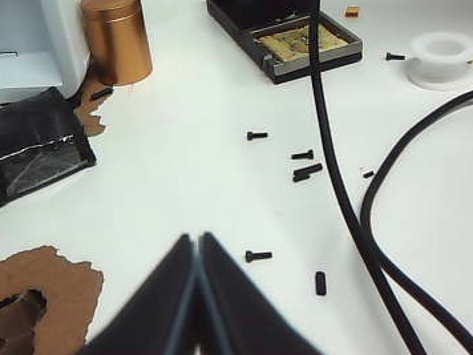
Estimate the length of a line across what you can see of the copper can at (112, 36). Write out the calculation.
Physical span ~ 4.4 cm
Endpoints: (87, 41), (145, 31)
Span in pixels = sqrt((145 - 87)**2 + (41 - 31)**2) = 59 px
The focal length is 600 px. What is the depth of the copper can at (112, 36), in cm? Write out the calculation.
Depth = focal length * physical span / span in pixels = 600 * 4.4 / 59 = 44.7 cm
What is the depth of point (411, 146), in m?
0.36
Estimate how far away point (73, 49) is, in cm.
44.1
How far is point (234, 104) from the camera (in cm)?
42.7
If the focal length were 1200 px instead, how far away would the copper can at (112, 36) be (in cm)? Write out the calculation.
Depth = focal length * physical span / span in pixels = 1200 * 4.4 / 59 = 89.5 cm
